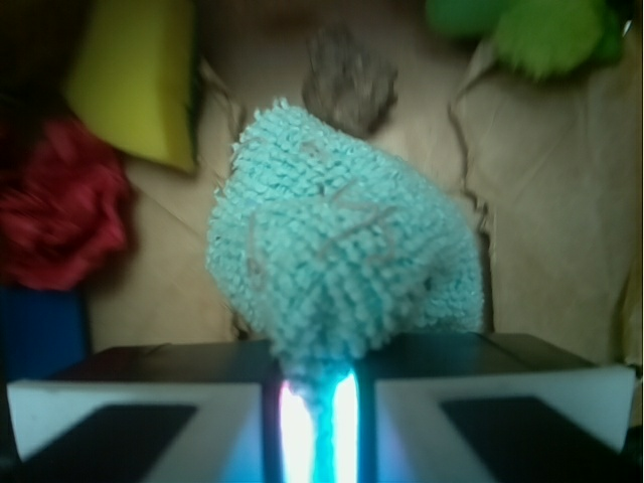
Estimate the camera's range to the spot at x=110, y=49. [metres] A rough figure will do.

approximately 0.10 metres

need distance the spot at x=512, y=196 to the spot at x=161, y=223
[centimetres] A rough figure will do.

approximately 15 centimetres

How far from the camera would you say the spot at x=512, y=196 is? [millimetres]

approximately 135 millimetres

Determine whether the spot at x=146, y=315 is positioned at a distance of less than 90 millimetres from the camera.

nope

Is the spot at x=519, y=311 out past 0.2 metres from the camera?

nope

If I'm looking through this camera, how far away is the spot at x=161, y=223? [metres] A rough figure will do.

approximately 0.14 metres

